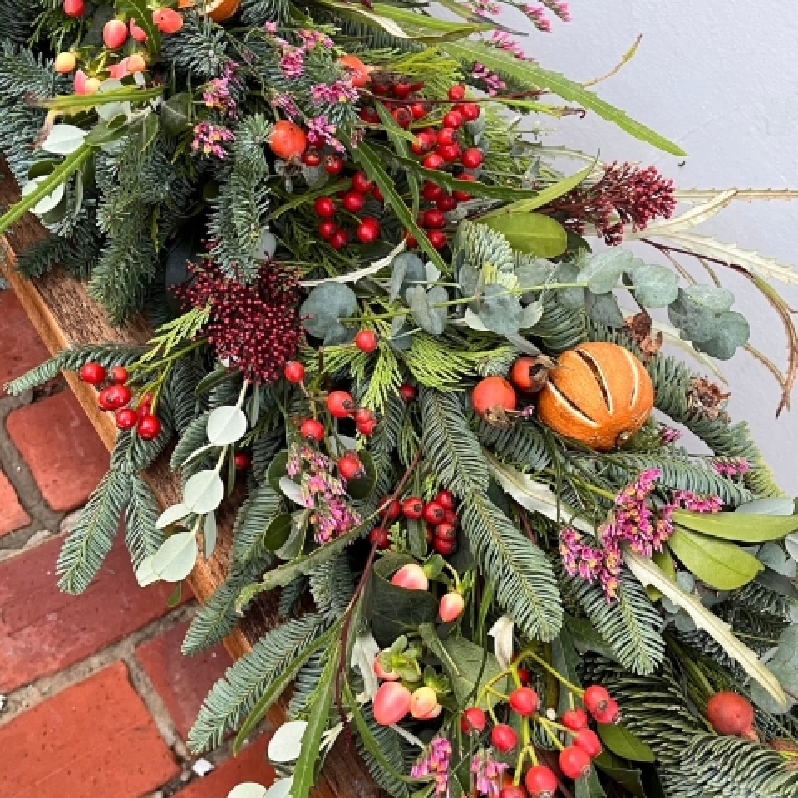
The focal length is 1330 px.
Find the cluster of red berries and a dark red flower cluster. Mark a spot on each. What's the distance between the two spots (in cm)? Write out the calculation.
Cluster of red berries: pixel (428, 514), depth ≈ 70.3 cm
Dark red flower cluster: pixel (617, 201), depth ≈ 76.0 cm
Difference in the image plane ≈ 20.5 cm
Depth difference = 76.0 - 70.3 = 5.7 cm
Total distance = √(difference in the image plane² + depth difference²) = √(20.5² + 5.7²) = 21.3 cm
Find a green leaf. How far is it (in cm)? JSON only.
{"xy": [556, 87], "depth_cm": 74.2}
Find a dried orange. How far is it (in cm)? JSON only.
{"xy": [597, 396], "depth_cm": 69.5}
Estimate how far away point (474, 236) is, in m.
0.721
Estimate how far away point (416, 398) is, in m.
0.745
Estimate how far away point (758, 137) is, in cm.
89.7
